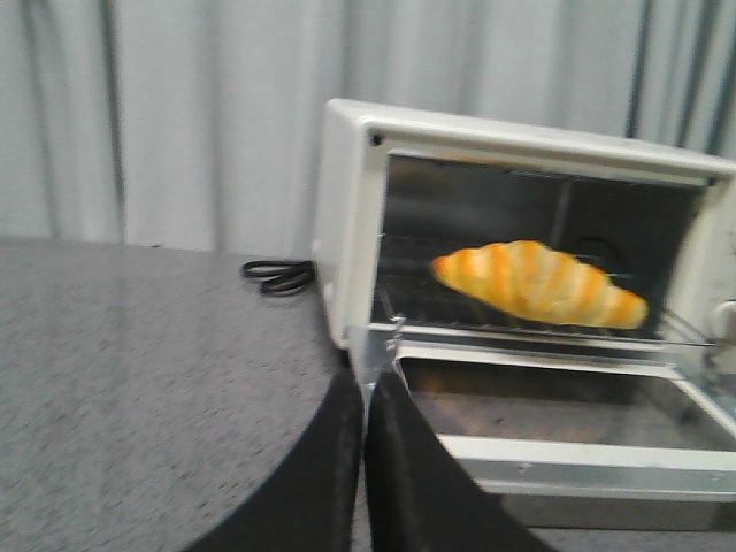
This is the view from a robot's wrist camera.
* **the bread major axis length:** 147 mm.
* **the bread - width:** 56 mm.
